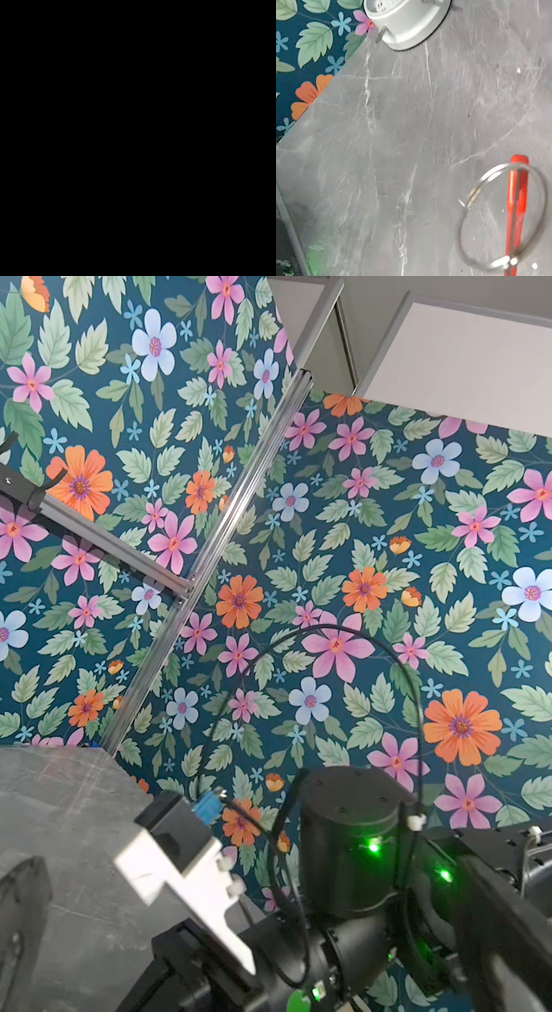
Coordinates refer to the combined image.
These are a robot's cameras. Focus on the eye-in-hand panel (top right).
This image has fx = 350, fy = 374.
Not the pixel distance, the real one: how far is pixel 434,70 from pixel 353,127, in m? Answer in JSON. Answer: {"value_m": 0.133}
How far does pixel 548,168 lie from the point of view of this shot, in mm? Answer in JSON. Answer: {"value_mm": 280}
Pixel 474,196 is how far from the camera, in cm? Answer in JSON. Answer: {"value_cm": 31.5}
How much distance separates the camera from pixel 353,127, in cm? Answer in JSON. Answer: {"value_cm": 49.3}
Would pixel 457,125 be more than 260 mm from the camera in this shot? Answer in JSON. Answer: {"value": true}
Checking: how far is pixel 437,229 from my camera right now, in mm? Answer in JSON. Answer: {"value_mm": 325}
